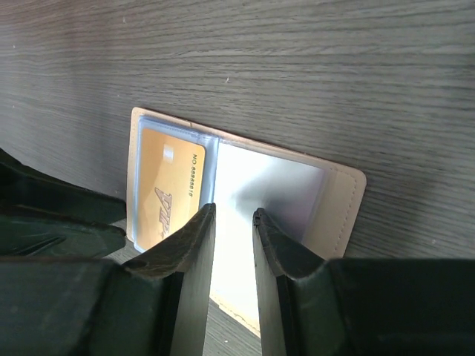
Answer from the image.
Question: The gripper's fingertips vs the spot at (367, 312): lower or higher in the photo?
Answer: Higher.

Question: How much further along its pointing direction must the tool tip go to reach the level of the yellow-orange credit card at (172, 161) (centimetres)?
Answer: Roughly 3.7 centimetres.

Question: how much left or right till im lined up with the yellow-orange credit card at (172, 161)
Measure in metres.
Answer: Left 0.037 metres.

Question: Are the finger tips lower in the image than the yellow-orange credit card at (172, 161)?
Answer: Yes.

